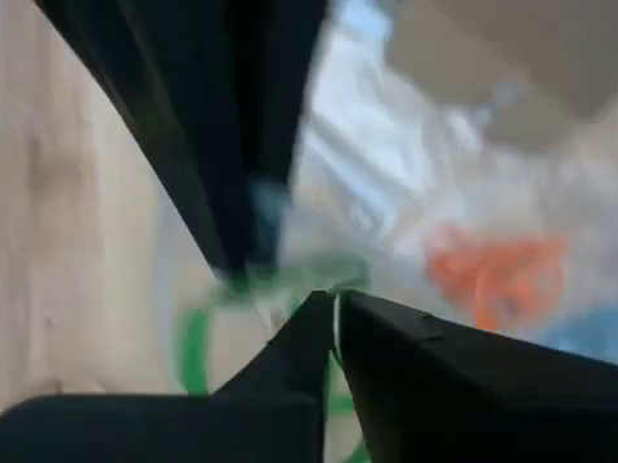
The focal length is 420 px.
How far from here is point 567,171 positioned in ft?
0.906

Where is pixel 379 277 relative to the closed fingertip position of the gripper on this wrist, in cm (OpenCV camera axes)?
(3.4, 0.8, 13.5)

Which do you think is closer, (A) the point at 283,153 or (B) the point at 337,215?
(A) the point at 283,153

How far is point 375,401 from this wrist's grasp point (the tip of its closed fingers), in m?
0.034

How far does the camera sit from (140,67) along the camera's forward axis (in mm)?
68

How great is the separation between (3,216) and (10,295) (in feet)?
0.171

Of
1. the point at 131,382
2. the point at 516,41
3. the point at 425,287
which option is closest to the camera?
the point at 131,382

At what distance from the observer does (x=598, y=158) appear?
0.921 feet

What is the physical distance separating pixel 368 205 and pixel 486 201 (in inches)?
2.93

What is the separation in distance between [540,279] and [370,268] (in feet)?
0.325

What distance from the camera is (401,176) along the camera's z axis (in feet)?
0.885

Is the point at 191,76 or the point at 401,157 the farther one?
the point at 401,157

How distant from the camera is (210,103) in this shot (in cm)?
6.8

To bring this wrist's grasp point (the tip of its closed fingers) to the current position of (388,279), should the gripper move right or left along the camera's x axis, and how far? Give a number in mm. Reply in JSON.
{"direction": "right", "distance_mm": 39}

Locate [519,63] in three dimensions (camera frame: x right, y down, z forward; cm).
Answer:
(13.7, -11.0, 27.5)

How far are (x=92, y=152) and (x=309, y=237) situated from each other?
0.506 feet

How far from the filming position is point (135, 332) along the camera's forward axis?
0.227 metres

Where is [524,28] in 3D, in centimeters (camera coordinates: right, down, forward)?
(13.5, -12.7, 26.5)

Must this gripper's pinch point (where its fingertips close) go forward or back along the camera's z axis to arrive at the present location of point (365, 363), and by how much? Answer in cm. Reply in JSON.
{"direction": "back", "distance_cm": 2.5}

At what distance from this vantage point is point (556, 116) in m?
0.275

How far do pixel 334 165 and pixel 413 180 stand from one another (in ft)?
0.170

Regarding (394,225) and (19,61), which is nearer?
(394,225)

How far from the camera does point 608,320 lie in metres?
0.215

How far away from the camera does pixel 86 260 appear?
0.790ft

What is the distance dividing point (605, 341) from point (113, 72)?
238 mm

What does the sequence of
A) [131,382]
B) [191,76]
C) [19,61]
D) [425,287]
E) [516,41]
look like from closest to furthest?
[191,76]
[131,382]
[425,287]
[516,41]
[19,61]

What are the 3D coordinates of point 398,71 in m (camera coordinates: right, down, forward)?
(0.063, -0.114, 0.299)
